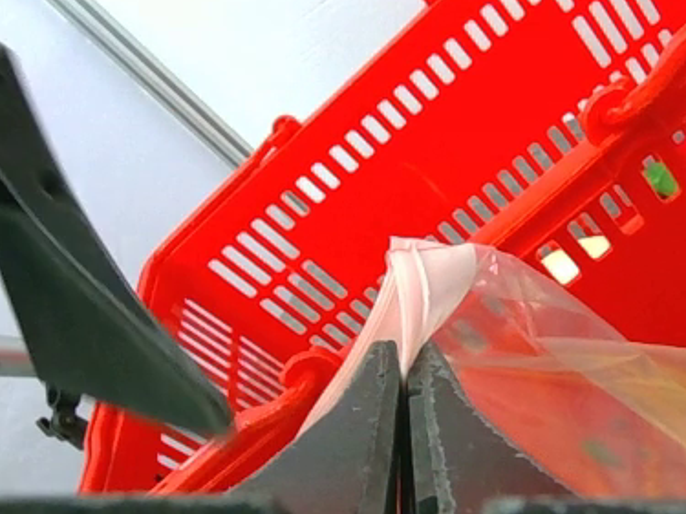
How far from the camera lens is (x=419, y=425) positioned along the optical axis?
0.102 metres

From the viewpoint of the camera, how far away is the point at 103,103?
101.4 centimetres

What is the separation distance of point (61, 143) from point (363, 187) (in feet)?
1.737

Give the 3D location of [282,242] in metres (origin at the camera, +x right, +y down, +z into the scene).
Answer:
(-0.044, -0.011, 0.611)

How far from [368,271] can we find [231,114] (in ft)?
1.727

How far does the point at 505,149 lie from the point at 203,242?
231 mm

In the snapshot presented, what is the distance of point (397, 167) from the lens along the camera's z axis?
1.889ft

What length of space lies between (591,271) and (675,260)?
0.037 m

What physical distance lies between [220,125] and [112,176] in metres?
0.165

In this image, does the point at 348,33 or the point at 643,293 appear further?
the point at 348,33

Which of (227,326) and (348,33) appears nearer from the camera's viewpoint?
(227,326)

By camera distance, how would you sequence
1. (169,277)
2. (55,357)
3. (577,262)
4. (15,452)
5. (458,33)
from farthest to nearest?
(15,452)
(169,277)
(458,33)
(577,262)
(55,357)

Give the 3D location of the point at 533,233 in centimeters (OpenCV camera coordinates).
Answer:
(6.8, -0.8, 27.5)

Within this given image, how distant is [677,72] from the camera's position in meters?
0.252

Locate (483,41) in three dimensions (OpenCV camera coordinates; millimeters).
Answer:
(102, -154, 560)

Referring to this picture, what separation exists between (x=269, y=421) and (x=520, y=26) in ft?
1.187

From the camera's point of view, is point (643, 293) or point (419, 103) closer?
point (643, 293)

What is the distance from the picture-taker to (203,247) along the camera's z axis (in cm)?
59.1

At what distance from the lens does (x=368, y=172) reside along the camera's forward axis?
1.888ft

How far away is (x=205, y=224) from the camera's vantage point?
0.586 meters

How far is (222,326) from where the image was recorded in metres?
0.591

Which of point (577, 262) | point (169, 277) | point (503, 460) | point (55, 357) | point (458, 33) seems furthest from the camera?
point (169, 277)

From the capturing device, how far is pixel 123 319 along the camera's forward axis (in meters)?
0.208
